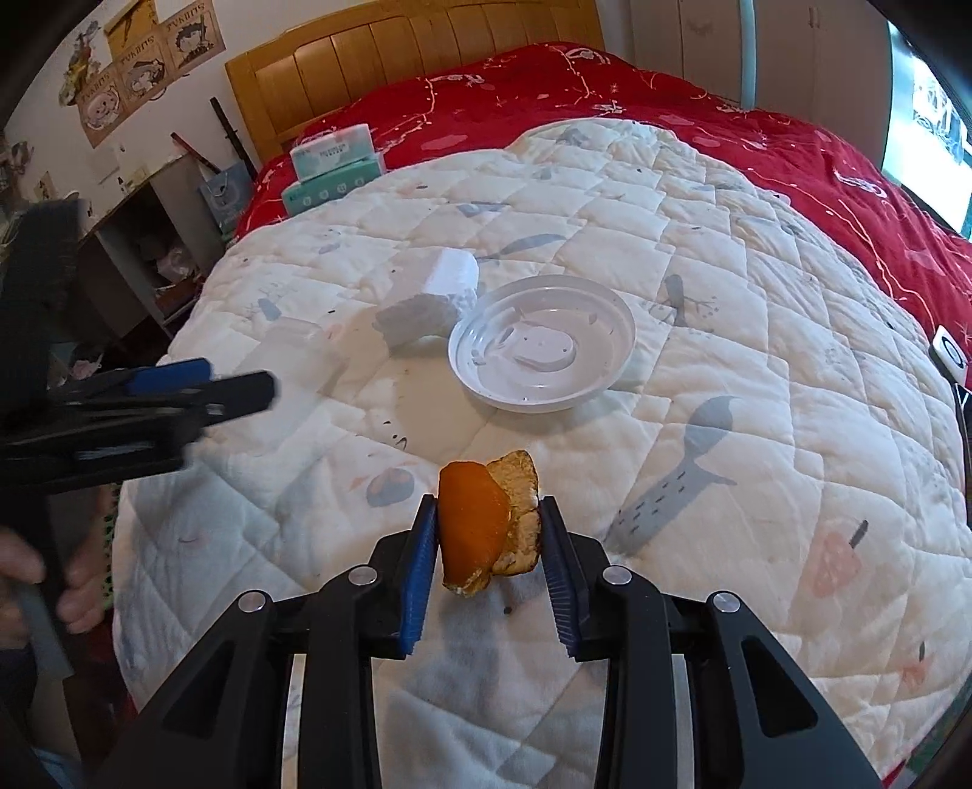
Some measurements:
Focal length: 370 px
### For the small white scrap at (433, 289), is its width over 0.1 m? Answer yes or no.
No.

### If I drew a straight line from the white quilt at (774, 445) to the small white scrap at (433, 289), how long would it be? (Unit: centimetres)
About 18.0 cm.

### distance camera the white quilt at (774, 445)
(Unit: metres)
About 0.122 m.

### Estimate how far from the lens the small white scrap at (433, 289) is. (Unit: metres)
About 0.186 m.

